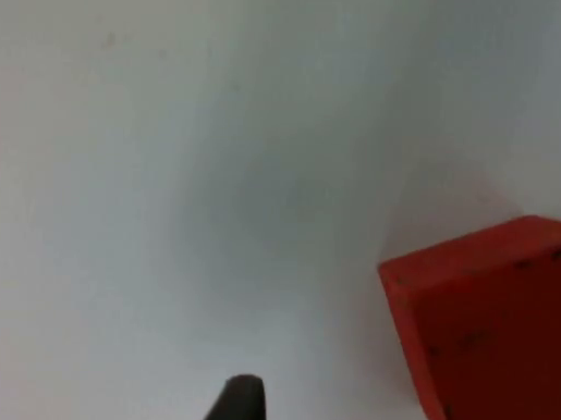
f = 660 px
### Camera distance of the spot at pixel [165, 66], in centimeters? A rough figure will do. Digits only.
21

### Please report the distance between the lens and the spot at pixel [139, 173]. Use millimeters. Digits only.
210

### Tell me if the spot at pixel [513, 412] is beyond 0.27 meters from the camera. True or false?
false

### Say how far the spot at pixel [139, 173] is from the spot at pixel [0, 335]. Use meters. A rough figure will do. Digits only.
0.07

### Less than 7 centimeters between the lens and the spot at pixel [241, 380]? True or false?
false

